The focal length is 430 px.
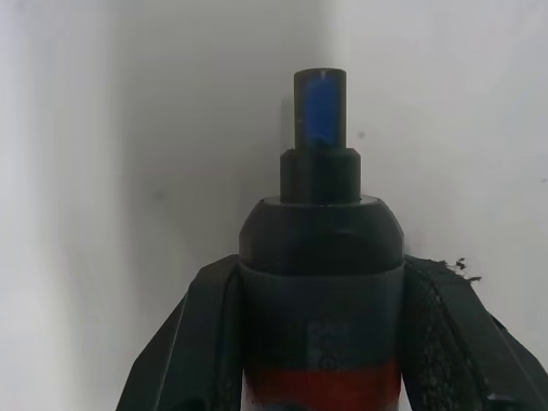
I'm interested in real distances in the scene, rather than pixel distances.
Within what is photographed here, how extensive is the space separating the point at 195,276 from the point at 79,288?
0.03 metres

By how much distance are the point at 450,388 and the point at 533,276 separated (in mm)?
46

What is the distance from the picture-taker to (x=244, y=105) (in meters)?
0.10

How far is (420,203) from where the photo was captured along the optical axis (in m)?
0.09

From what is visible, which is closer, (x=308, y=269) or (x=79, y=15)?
(x=308, y=269)

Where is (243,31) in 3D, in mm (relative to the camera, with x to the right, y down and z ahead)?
(-7, -39, 97)

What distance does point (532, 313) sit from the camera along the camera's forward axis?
95 mm

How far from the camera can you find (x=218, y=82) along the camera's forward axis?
0.321 ft

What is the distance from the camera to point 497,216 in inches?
3.75

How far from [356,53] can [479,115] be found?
0.03 m

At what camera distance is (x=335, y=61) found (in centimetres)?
9.5

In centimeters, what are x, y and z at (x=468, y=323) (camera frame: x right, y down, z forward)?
(3.1, 1.9, 6.6)

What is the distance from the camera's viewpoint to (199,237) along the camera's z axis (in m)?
0.10

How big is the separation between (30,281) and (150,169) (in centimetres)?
4.5

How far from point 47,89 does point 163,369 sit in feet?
0.24

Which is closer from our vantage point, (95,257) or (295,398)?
(295,398)

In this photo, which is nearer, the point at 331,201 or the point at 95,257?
the point at 331,201

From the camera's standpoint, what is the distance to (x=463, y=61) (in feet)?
0.31

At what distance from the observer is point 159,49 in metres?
0.10

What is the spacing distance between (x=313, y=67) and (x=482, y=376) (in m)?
0.07

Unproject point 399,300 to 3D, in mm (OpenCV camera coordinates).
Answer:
(25, 19, 83)
